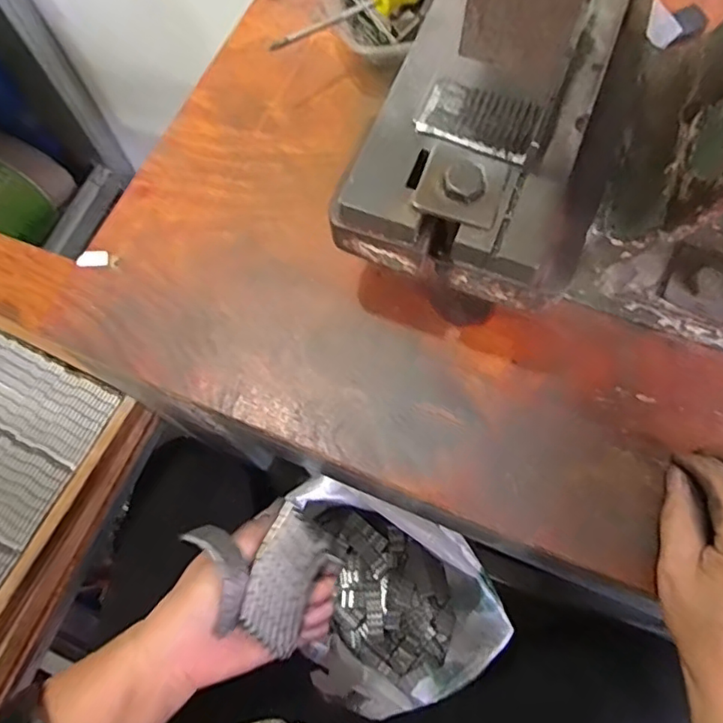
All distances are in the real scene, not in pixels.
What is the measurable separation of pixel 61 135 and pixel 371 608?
3.124 ft

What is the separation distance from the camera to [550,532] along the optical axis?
312mm

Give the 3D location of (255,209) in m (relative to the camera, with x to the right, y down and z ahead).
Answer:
(-0.074, -0.106, 0.390)

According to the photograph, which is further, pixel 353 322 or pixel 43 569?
pixel 43 569

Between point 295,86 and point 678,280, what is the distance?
0.303 m

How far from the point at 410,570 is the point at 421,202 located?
0.683 m

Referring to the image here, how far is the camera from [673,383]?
34.3cm

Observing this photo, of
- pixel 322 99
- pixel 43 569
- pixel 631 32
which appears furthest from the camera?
pixel 43 569

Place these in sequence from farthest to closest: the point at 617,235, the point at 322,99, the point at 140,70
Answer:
the point at 140,70
the point at 322,99
the point at 617,235

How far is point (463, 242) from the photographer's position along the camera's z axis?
0.266m

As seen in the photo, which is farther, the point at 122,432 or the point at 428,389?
the point at 122,432

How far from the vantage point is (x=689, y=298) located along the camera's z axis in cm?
32.7

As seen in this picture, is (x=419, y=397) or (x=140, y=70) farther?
(x=140, y=70)

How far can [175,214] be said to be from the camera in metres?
0.387

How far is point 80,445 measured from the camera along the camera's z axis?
1.693 feet

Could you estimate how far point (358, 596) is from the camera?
81.2 cm

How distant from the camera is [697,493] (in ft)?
0.965

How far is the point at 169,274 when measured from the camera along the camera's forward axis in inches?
14.59

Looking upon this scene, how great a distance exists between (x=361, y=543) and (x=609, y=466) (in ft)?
1.839

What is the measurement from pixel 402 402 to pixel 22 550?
37.8cm

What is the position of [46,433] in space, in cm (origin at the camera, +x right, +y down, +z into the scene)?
(-29.4, 6.7, 52.0)

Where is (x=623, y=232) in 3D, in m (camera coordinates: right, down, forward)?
(0.136, -0.067, 0.290)

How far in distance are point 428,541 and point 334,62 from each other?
470mm
